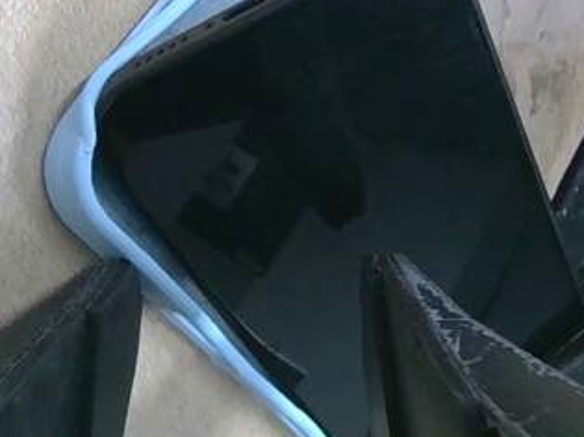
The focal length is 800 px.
The distance from the camera to the point at x=490, y=117 is 0.16 m.
The distance from the camera to the case @ x=75, y=176 is 0.13 m.
The distance from the camera to the phone @ x=330, y=169 is 0.15 m.
